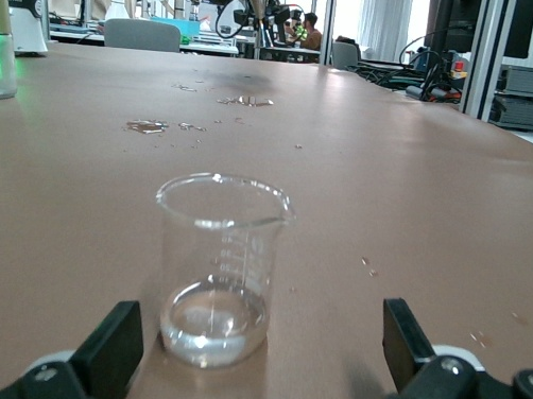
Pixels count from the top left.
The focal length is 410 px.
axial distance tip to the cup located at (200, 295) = 0.014 m
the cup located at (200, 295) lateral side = left
